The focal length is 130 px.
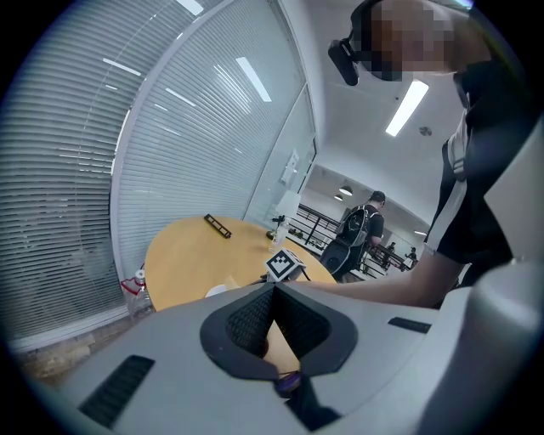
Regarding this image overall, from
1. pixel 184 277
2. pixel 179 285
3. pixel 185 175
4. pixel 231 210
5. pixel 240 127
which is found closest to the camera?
pixel 179 285

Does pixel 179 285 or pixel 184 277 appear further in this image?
pixel 184 277

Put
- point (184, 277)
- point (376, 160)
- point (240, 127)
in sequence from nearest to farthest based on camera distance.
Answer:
point (184, 277) → point (240, 127) → point (376, 160)

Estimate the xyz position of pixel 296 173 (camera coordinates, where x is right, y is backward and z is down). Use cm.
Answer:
(42.1, -220.0, -79.0)

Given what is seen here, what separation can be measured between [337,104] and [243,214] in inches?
103.05

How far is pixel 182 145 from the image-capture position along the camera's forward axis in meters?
0.508

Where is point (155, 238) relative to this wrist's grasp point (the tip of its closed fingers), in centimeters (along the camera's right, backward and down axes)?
(-47.7, -29.5, 2.8)

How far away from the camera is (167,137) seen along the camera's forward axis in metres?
0.423

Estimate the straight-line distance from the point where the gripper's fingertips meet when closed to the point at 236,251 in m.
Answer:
0.536

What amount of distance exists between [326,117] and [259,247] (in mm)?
2745

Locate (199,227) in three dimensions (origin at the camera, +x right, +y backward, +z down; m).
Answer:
(-0.403, -0.651, 0.052)

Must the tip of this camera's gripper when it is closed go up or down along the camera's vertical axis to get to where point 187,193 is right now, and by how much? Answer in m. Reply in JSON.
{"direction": "up", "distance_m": 0.197}

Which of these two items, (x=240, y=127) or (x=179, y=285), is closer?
(x=179, y=285)

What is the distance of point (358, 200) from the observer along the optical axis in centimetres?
384.1

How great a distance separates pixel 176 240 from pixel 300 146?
1947 mm

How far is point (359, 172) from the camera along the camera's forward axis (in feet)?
8.473

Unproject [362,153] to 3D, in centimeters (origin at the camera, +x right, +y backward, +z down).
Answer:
(212.2, -248.2, -152.9)

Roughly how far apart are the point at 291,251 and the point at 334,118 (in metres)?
2.861

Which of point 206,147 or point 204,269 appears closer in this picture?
point 204,269

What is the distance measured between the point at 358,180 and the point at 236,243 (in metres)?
3.054

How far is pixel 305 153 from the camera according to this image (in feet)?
6.975

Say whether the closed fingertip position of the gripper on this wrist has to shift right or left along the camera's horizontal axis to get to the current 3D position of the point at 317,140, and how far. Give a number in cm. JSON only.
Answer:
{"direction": "right", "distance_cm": 87.7}

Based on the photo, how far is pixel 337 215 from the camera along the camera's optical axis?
4.156m

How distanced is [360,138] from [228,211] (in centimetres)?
312.7

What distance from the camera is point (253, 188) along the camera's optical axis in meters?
1.254

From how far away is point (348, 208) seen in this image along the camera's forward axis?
401.7cm

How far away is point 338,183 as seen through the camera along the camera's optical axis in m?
4.013
